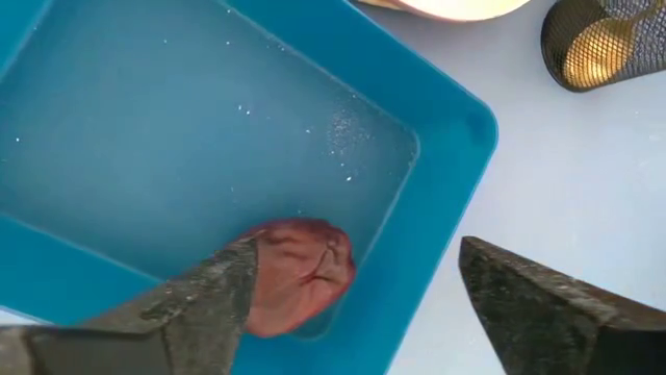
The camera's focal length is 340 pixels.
Input: Along the viewing direction, how far away is the small dark-red fruit at x=293, y=275, in m? A rough figure will do. Answer in JSON.
Output: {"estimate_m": 0.17}
Input: Please report the distance between the lens and point x=282, y=299. Use m. A rough figure will do. Answer in JSON.
Output: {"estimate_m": 0.16}
Input: Let me know the depth of point x=569, y=142. Use m. A rough figure will do. Answer in JSON.
Output: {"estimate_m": 0.29}
Input: What's the 3D distance point x=564, y=339 to the small dark-red fruit at x=293, y=275, in m? A rough figure will do. Answer in JSON.
Output: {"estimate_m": 0.12}
Input: Is point x=146, y=173 in front of point x=92, y=284, as seen from the camera? Answer in JSON.
Output: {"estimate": false}
Input: what depth is point x=406, y=358 at
Use m. A rough figure will do. Answer in JSON.
Output: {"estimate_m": 0.25}
